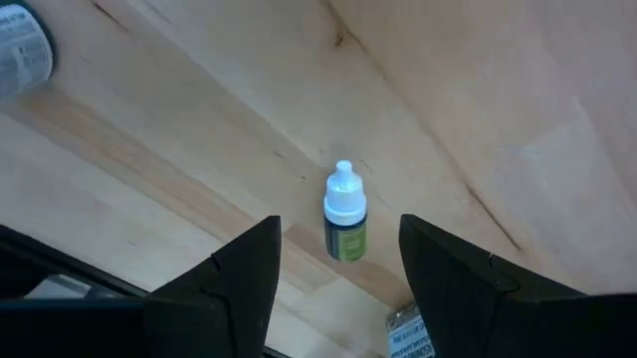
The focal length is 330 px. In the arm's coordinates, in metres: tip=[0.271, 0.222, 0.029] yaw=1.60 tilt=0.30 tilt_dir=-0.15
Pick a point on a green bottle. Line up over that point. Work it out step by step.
Green bottle: at (345, 213)
Spot straight below the gripper: (346, 190)
Error right in the picture ≈ 0.000 m
Error up in the picture ≈ -0.009 m
Picture right, in the arm's axes = (cos(yaw), sin(yaw)) = (cos(1.60), sin(1.60)) = (-0.029, 1.000)
Picture up, in the arm's axes = (-sin(yaw), cos(yaw)) = (-1.000, -0.029)
Move = error right × picture right + error up × picture up = 0.000 × (-0.029, 1.000) + (-0.009) × (-1.000, -0.029) = (0.009, 0.000) m
Goal = tip + move = (0.271, 0.222) + (0.009, 0.000) = (0.280, 0.222) m
Length of the move = √(0.009² + 0.000²) = 0.009 m
Lined up before the move (within 0.02 m)? 0.009 < 0.02, so yes
